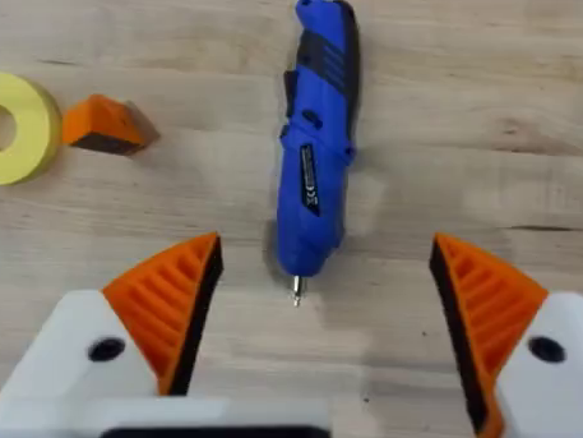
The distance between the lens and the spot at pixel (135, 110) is 38.0 cm.
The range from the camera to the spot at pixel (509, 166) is 36.1 cm.
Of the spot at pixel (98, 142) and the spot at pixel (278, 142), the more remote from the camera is the spot at pixel (278, 142).
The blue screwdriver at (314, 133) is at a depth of 33.1 cm.
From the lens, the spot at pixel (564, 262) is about 36.2 cm away.
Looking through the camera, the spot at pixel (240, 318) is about 38.4 cm away.
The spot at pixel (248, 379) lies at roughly 38.7 cm from the camera.
